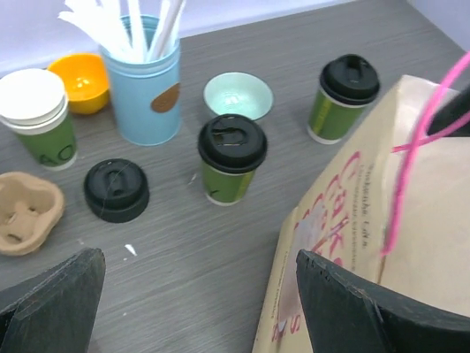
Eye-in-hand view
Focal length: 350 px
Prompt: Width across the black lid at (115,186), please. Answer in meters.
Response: 0.086

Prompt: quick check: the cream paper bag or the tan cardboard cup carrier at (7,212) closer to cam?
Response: cream paper bag

